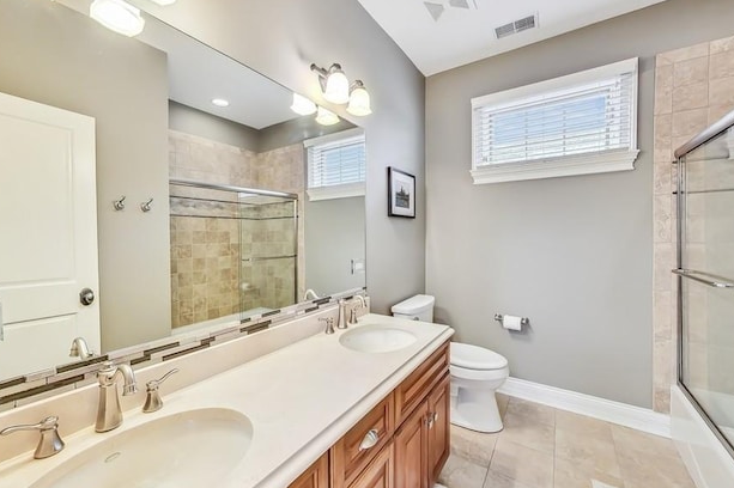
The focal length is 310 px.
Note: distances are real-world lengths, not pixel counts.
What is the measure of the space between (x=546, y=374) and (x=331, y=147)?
226cm

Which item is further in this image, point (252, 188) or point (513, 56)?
point (513, 56)

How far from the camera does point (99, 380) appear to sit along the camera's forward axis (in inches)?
30.4

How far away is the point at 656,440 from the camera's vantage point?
76.0 inches

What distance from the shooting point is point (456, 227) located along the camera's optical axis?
2703 millimetres

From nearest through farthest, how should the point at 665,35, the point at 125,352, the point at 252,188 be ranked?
the point at 125,352
the point at 252,188
the point at 665,35

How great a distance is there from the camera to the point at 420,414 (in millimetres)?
1321

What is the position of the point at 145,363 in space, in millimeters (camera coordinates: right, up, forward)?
(-657, -353, 919)

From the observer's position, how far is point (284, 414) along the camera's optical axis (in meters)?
0.84

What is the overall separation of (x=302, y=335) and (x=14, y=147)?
1.13 m

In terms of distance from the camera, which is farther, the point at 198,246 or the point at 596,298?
the point at 596,298

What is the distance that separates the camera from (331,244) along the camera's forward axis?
1.80 m

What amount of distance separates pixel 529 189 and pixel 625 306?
1013 mm

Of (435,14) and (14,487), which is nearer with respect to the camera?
(14,487)

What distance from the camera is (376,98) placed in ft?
6.97

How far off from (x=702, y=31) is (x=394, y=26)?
1.85m

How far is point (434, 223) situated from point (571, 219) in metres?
1.03

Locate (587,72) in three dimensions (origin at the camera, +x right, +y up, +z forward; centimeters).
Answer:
(151, 118, 216)

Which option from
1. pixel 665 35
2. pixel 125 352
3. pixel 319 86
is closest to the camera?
pixel 125 352

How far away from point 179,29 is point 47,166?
64 cm

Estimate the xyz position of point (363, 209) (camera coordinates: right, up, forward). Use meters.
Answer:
(-0.02, 0.22, 2.01)

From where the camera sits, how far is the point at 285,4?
57.1 inches

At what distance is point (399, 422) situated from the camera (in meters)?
1.15
